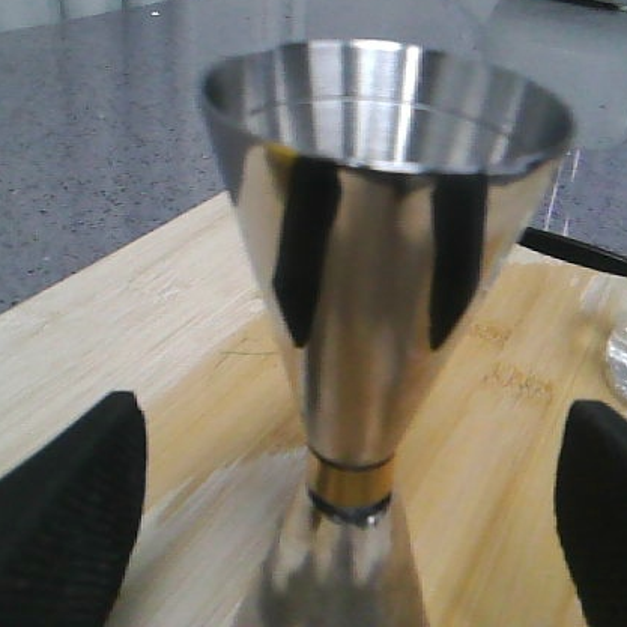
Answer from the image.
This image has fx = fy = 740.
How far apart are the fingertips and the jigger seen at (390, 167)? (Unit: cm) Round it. 6
